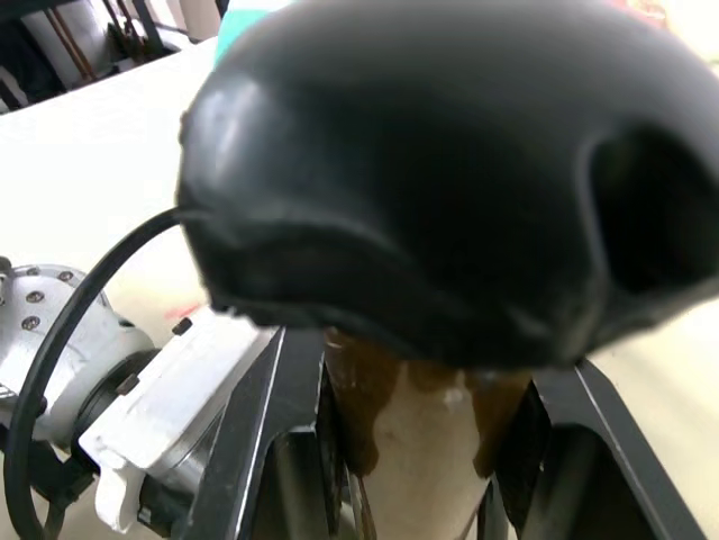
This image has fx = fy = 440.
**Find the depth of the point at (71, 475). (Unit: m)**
The point at (71, 475) sits 0.144 metres from the camera.

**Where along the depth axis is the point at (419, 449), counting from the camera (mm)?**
In camera coordinates, the point at (419, 449) has a depth of 61 millimetres.

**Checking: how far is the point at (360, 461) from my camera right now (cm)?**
The point at (360, 461) has a depth from the camera of 6.6 centimetres.

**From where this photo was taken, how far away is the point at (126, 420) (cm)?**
The range from the camera to the point at (126, 420) is 11.7 centimetres.

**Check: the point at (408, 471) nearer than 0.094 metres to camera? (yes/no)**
yes

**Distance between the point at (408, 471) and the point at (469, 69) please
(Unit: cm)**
distance from the point at (408, 471) to the point at (469, 69) is roughly 5.5 centimetres

